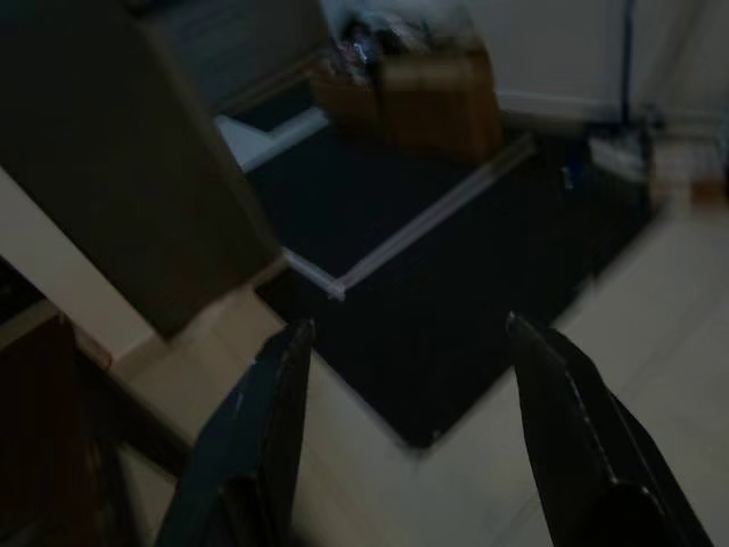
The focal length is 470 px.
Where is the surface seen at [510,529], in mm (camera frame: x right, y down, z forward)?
(239, 442, 797)

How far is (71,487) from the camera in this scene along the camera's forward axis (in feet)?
1.053

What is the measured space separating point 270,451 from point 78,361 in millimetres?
452

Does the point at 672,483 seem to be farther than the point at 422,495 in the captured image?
No

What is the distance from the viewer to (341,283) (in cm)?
138.0

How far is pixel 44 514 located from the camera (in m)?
0.310

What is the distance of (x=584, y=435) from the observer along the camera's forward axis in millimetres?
75

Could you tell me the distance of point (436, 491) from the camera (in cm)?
87.1

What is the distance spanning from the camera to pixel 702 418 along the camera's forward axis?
0.838 m

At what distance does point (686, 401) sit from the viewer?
2.831 ft

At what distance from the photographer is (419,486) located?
88.6 cm

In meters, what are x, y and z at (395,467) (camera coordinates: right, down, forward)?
(0.049, 0.389, 0.923)

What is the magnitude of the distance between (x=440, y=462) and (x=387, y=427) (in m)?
0.135

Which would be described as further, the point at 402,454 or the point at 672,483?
the point at 402,454

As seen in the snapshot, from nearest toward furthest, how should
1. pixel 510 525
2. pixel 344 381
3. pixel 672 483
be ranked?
1. pixel 672 483
2. pixel 510 525
3. pixel 344 381

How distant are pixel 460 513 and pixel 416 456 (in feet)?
0.441

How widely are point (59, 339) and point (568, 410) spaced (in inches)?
20.07

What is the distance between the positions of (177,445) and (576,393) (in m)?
0.600

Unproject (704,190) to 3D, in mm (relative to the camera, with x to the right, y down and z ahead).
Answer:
(820, -199, 1146)

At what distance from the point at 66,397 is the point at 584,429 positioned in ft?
1.448

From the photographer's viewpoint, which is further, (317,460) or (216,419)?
(317,460)

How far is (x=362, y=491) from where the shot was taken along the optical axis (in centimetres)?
90.7

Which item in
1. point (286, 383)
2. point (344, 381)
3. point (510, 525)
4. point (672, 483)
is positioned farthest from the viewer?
point (344, 381)
